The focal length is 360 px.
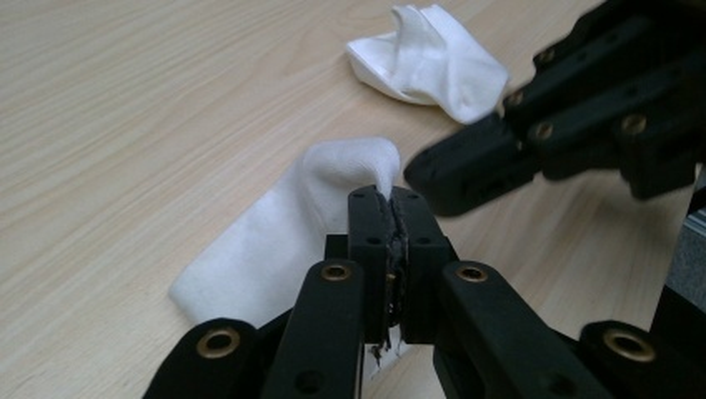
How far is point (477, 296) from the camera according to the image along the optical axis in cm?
6.5

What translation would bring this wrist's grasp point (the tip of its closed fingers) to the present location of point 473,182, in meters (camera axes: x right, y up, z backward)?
(0.032, 0.013, -0.013)

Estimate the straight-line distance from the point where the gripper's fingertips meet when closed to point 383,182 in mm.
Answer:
13

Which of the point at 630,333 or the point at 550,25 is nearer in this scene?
the point at 630,333

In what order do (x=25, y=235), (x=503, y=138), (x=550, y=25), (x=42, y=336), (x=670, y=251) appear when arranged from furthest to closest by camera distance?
(x=550, y=25), (x=670, y=251), (x=25, y=235), (x=42, y=336), (x=503, y=138)

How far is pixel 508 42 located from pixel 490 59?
0.066 m

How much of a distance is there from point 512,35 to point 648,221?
0.179m

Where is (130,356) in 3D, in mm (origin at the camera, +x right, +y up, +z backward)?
(-85, -61, -138)

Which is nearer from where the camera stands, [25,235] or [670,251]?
[25,235]

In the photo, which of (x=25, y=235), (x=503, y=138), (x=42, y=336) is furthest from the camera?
(x=25, y=235)

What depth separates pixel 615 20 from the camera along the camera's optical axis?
0.130 metres

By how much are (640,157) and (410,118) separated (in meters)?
0.136

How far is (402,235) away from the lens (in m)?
0.088

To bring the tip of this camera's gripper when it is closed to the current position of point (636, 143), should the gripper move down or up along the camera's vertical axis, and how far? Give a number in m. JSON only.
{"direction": "up", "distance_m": 0.022}

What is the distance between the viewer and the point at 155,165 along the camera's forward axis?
19.1cm

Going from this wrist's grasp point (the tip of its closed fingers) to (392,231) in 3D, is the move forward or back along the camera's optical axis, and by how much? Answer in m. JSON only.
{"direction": "back", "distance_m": 0.022}

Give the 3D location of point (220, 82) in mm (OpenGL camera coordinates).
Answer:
(-85, 76, -233)

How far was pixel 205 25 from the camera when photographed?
26.8cm

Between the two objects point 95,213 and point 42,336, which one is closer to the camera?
point 42,336

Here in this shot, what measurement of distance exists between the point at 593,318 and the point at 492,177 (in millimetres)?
94

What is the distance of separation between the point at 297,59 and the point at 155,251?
16.0cm

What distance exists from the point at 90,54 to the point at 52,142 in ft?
0.266

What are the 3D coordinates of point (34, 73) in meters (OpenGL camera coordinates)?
(-0.198, 0.078, -0.223)

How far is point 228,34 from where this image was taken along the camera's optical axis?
0.264m

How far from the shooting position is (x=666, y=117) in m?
0.100

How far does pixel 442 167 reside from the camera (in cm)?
12.7

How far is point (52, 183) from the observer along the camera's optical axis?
17.9 centimetres
